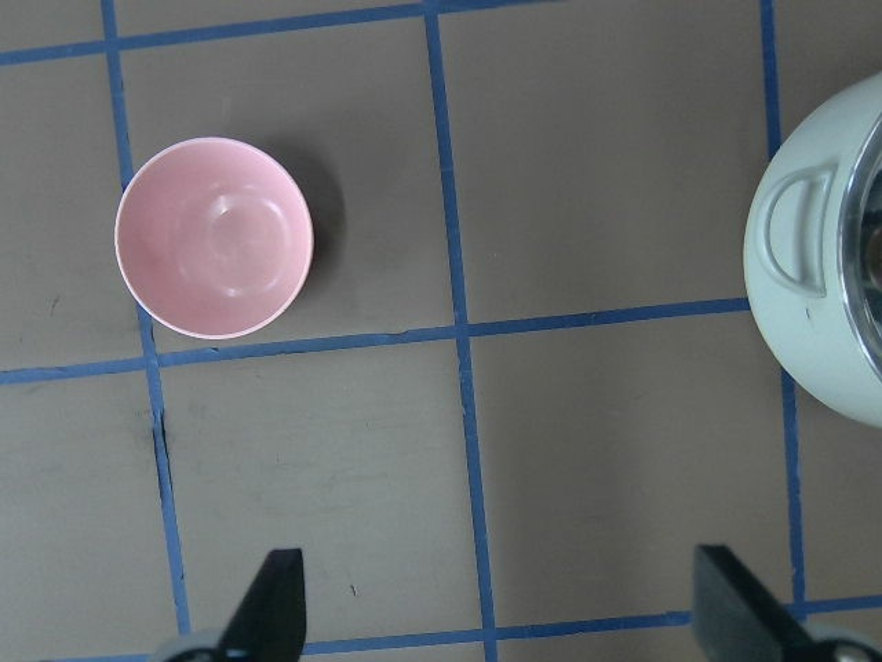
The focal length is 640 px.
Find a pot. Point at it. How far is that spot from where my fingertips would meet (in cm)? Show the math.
Where the fingertips would meet: pixel (494, 562), depth ≈ 16.0 cm
Pot: pixel (813, 237), depth ≈ 37.3 cm
Forward = object depth - fingertip depth = 37.3 - 16.0 = 21.3 cm
Right of the fingertips ≈ 20.3 cm
Down from the fingertips ≈ -11.2 cm
Distance = sqrt(forward^2 + right^2 + down^2) = sqrt(21.3^2 + 20.3^2 + (-11.2)^2) = 31.5 cm
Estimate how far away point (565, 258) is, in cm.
47.8
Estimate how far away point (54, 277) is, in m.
0.490
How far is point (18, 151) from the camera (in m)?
0.484
